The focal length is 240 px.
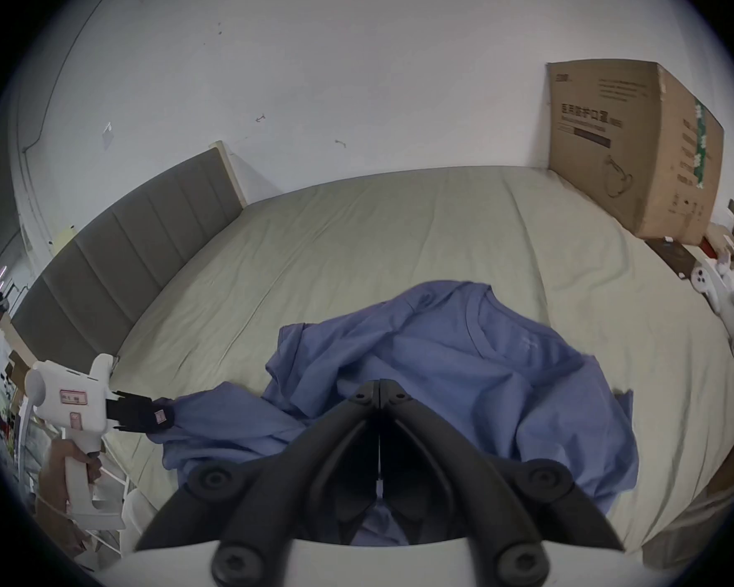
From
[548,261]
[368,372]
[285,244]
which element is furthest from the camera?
[285,244]

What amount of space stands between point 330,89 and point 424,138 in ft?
1.436

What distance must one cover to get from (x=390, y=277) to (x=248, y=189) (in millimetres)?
1056

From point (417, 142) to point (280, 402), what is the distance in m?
0.987

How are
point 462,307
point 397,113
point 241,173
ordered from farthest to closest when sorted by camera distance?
point 241,173 > point 397,113 > point 462,307

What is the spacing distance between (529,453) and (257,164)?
4.274 ft

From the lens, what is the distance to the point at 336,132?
83.3 centimetres

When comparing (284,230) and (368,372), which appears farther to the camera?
(284,230)

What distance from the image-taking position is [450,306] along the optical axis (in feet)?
1.022

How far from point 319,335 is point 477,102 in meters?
1.002

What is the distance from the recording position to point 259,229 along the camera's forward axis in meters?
0.731

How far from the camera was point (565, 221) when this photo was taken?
1.388 feet

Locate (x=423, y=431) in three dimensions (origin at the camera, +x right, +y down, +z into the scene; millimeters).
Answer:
(18, 46, 68)

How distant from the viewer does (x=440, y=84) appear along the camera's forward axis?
63.4cm

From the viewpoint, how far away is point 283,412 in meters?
0.241

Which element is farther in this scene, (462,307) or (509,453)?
(462,307)

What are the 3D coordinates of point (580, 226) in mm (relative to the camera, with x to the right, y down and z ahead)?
(516, -158, 399)

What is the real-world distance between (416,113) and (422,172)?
249 millimetres

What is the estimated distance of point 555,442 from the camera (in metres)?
0.140

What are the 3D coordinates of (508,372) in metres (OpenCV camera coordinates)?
(0.152, 0.087, 0.217)

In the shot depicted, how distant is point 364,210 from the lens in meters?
0.636

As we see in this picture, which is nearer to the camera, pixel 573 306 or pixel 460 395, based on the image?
pixel 460 395

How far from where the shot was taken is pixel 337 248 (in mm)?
509
